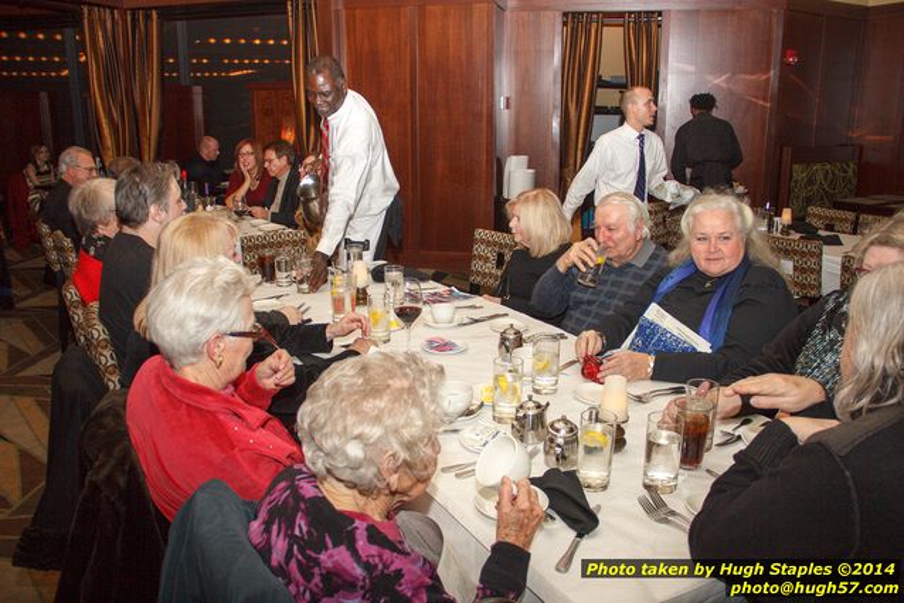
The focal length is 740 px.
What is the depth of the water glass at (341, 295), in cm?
313.9
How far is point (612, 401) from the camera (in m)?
2.035
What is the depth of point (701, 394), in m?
1.865
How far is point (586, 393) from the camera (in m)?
2.221
